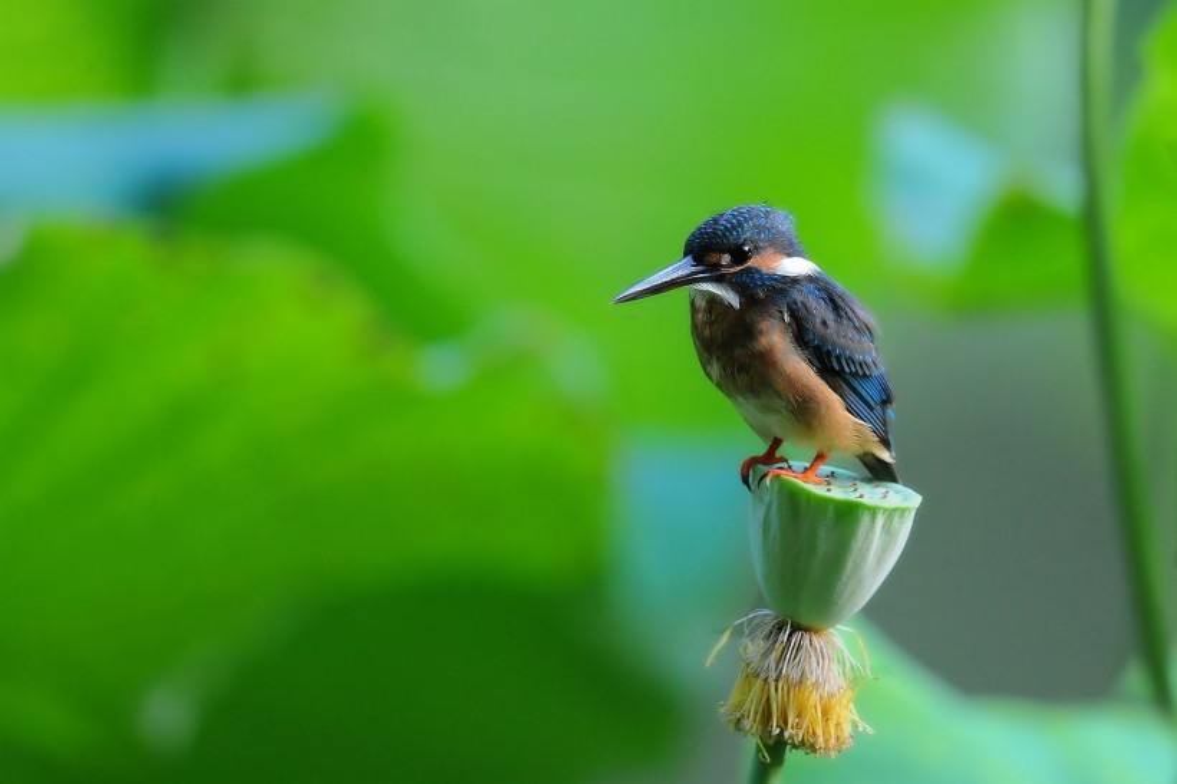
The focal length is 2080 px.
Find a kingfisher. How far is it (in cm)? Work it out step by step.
Pixel: (782, 342)
Opposite edges: (702, 224), (880, 480)
Size in the image = √((880 − 702)² + (480 − 224)²) = 312 px
Physical size ≈ 11.8 cm
Depth = focal length × physical size / size in the image = 2080 × 11.8 / 312 = 78.7 cm
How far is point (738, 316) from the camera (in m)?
0.786
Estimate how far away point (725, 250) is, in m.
0.770
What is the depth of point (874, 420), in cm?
81.4
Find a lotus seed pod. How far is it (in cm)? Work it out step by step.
Pixel: (826, 542)
Opposite edges: (761, 586), (907, 488)
Size in the image = √((907 − 761)² + (586 − 488)²) = 176 px
Physical size ≈ 6.1 cm
Depth = focal length × physical size / size in the image = 2080 × 6.1 / 176 = 72.1 cm
